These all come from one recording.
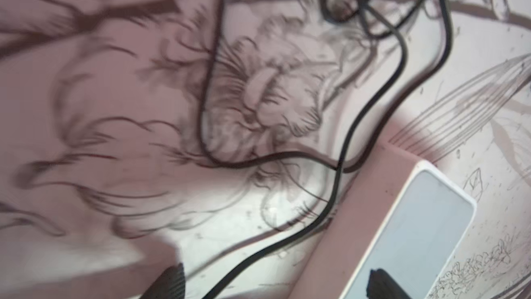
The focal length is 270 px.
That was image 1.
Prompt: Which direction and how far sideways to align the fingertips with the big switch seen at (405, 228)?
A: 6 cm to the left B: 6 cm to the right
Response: B

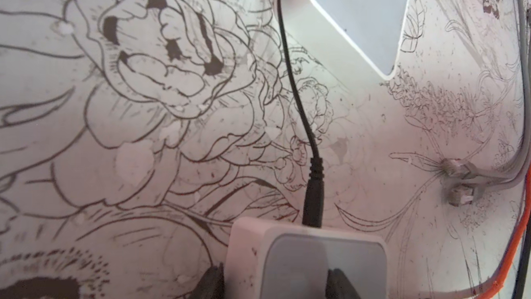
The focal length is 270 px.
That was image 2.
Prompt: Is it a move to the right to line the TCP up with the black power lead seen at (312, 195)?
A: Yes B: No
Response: A

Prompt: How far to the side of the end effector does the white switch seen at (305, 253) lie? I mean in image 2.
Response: 1 cm to the right.

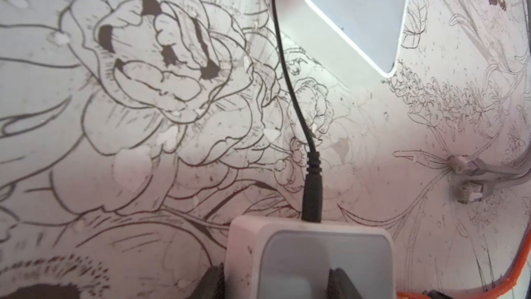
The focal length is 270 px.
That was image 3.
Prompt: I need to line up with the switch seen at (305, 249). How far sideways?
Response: 1 cm to the right.

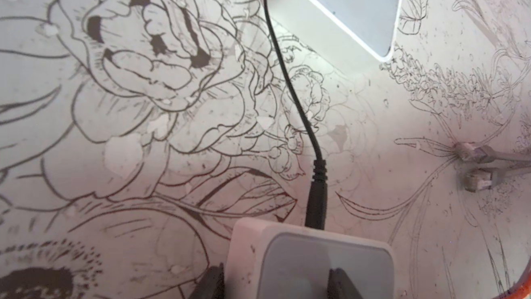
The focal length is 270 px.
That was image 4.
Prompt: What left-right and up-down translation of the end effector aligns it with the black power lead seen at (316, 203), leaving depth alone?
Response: 2 cm to the right, 1 cm up.

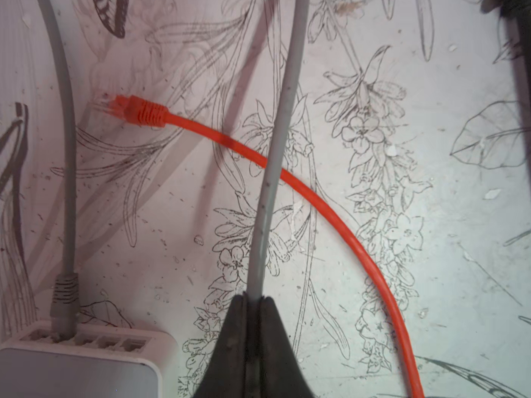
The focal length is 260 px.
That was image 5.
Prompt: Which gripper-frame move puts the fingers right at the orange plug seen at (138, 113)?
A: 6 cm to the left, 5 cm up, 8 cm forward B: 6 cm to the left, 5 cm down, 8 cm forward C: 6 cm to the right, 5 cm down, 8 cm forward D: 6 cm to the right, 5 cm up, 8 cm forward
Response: A

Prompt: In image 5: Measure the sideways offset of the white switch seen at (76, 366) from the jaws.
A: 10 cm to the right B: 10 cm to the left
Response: B

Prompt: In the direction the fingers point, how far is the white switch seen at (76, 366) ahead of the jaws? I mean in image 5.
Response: 2 cm.

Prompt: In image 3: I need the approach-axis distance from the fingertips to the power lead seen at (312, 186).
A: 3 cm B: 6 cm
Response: A

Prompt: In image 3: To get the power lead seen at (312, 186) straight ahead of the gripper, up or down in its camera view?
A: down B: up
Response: B

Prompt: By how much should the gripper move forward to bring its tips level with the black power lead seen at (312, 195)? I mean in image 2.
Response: 3 cm.

